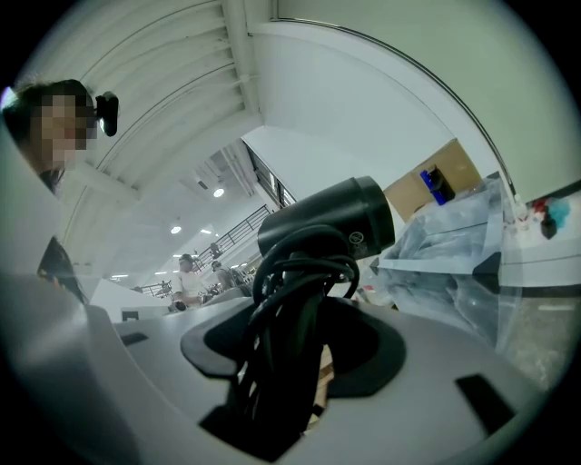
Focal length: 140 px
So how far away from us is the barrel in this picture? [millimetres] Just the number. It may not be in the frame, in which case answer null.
104
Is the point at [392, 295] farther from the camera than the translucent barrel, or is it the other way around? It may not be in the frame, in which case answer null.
null
